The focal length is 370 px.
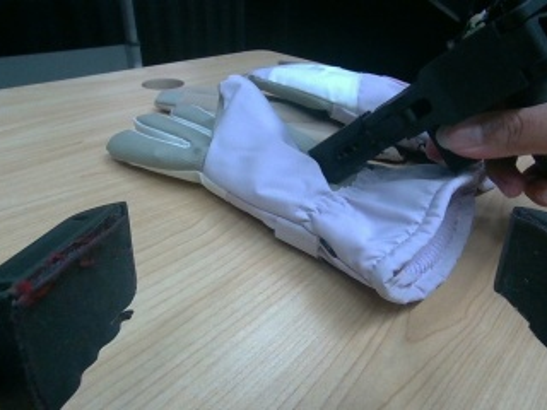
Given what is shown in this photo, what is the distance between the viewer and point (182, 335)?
0.500ft

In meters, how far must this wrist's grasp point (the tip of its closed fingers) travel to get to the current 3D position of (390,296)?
0.067

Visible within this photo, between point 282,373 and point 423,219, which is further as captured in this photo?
point 423,219

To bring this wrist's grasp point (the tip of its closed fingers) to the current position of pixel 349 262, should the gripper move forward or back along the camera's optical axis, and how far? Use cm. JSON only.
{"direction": "forward", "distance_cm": 5.3}

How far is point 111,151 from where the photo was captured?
26.2cm

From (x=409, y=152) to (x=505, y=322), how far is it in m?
0.149

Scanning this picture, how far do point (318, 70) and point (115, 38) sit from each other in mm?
789

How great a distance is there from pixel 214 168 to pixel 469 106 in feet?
0.446

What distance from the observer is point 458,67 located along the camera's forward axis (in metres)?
0.151

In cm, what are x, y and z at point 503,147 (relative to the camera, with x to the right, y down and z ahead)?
(10.4, -2.6, 16.5)

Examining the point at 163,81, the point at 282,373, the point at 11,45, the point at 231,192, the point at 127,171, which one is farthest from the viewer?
the point at 11,45

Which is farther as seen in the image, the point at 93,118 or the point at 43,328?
the point at 93,118

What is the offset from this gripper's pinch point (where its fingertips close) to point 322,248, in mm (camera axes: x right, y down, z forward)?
(12, 15, 70)

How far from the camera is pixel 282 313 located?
165 millimetres

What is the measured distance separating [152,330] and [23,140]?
0.774ft

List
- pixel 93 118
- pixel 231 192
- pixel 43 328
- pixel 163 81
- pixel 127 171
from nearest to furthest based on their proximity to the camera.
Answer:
pixel 43 328, pixel 231 192, pixel 127 171, pixel 93 118, pixel 163 81

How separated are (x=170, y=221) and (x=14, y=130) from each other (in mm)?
202

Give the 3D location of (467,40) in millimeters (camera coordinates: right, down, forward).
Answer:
(78, -66, 147)

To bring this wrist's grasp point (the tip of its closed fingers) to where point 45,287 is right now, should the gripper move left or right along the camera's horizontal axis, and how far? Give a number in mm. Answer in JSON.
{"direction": "left", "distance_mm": 50}

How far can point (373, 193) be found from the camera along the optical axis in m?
0.196

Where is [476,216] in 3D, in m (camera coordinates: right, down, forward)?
(0.132, 0.007, 0.238)

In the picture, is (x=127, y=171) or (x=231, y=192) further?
(x=127, y=171)

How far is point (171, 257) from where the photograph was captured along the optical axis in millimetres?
192

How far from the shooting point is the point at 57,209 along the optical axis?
0.731ft

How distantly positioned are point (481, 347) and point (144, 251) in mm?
164

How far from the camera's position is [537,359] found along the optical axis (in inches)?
5.91

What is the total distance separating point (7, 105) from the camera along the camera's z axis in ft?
1.196
